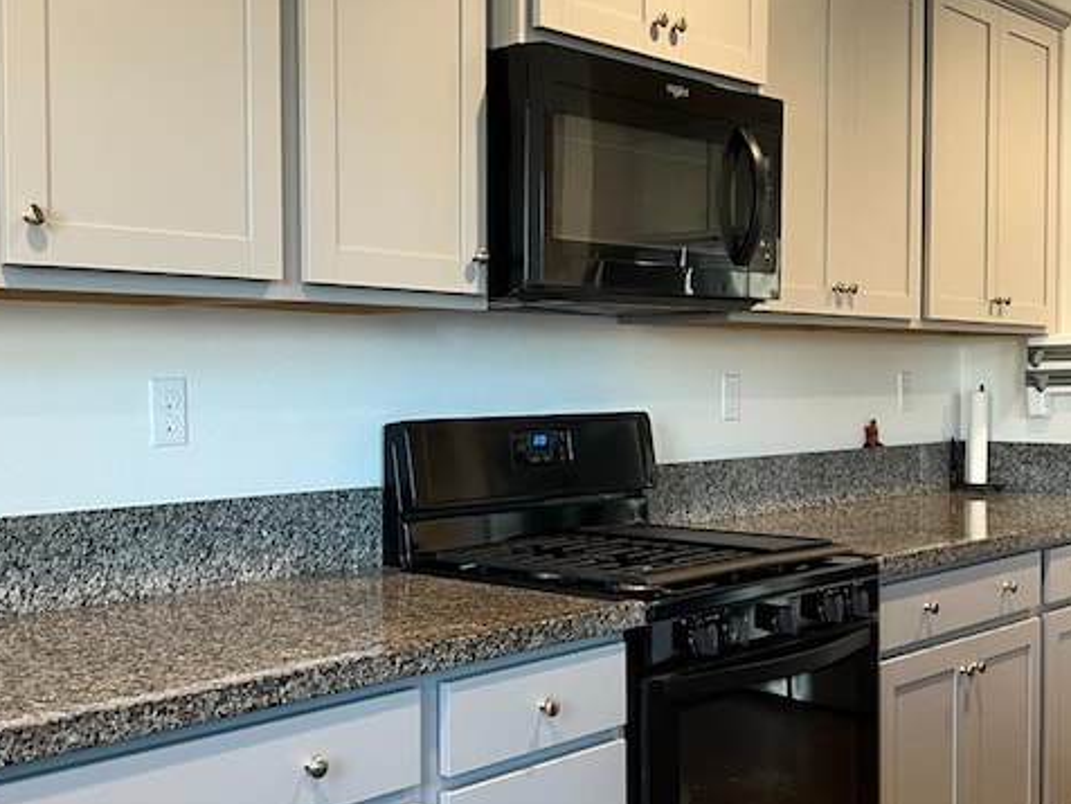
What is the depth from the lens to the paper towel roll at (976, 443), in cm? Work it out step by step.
Opposite edges: (980, 385), (975, 489)
Real size across the view ≈ 31.3 cm
Apparent size = √((980 − 975)² + (489 − 385)²) = 104 px
Focal length ≈ 1430 px
Depth = focal length × real size / apparent size = 1430 × 31.3 / 104 = 430.4 cm
